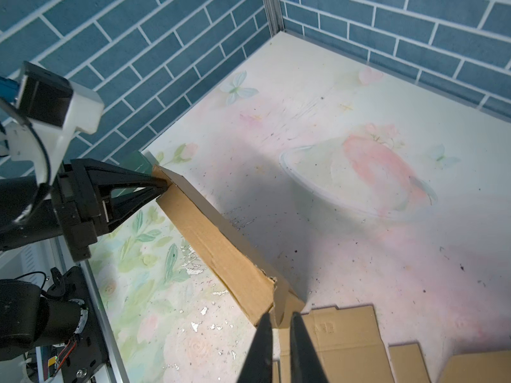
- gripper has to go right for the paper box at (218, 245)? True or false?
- false
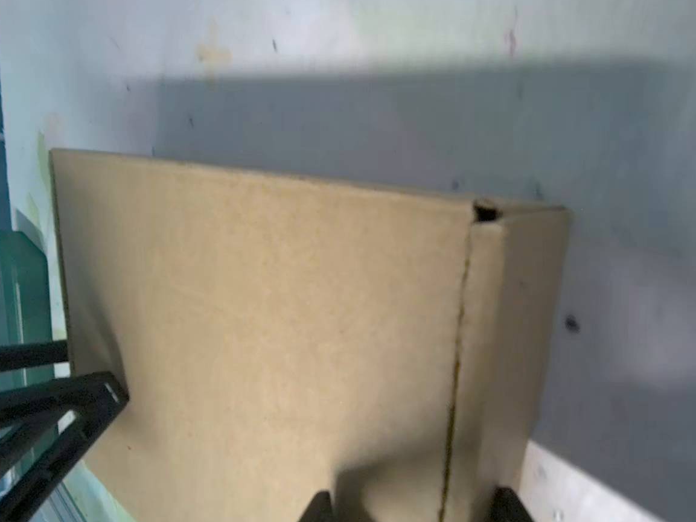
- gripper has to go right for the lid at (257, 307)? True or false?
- false
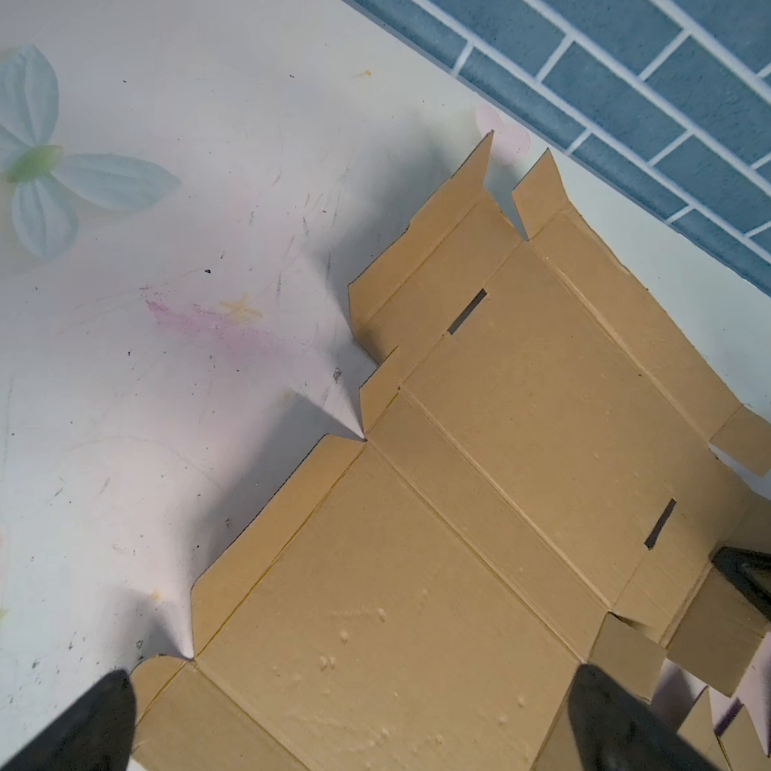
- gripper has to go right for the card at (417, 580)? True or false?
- true
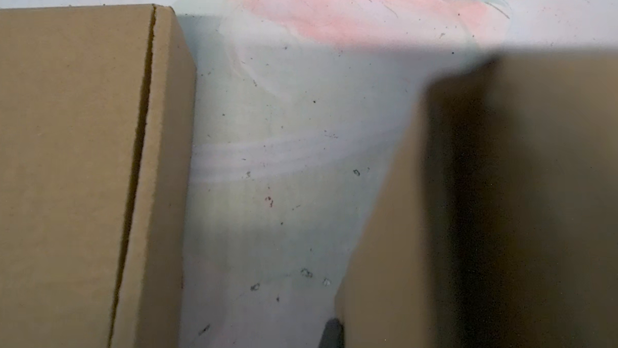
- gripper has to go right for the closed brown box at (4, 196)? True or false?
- false
